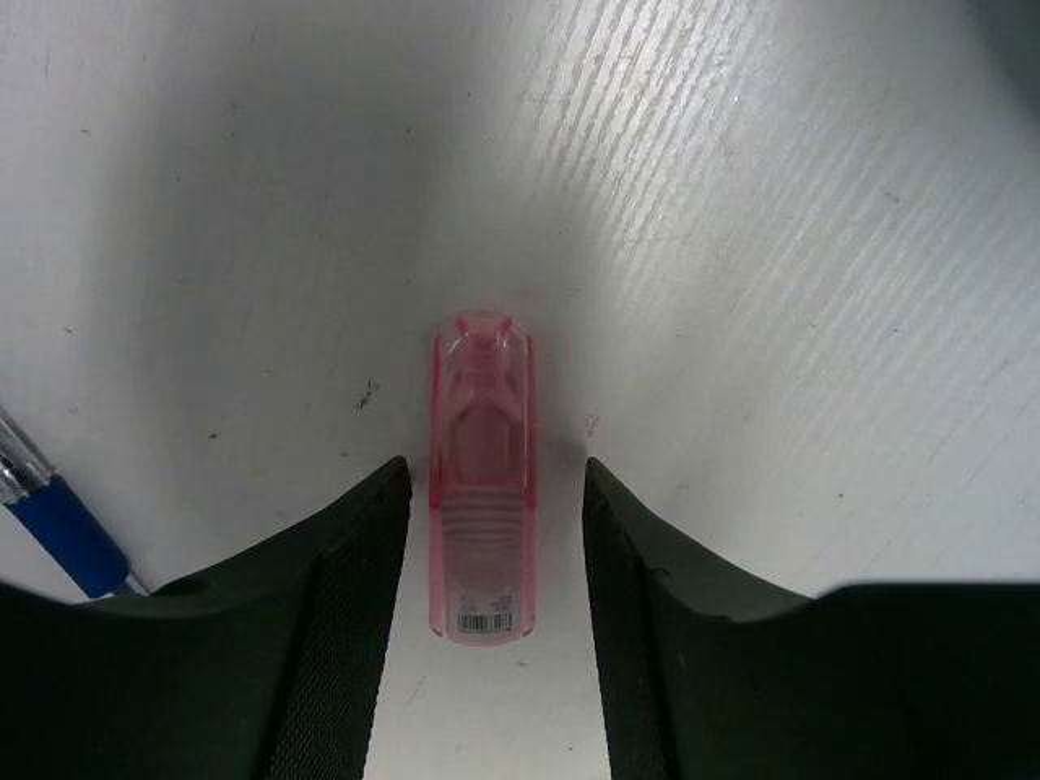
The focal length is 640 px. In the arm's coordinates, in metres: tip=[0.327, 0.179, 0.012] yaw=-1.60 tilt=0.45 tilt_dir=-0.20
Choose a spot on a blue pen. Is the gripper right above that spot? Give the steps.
Blue pen: pixel (38, 496)
Where the gripper would land: (493, 470)
Offset right in the image: about -0.102 m
Offset up in the image: about -0.002 m
Image right, in the arm's axes = (cos(yaw), sin(yaw)) = (cos(-1.60), sin(-1.60)) = (-0.029, -1.000)
Image up, in the arm's axes = (-sin(yaw), cos(yaw)) = (1.000, -0.029)
Move = offset right * image right + offset up * image up = -0.102 * (-0.029, -1.000) + (-0.002) * (1.000, -0.029) = (0.001, 0.102) m
Target = tip + move = (0.327, 0.179) + (0.001, 0.102) = (0.328, 0.281) m
Distance to move = sqrt(0.001^2 + 0.102^2) = 0.102 m
Lined up (within 0.02 m)? 0.102 >= 0.02, so no
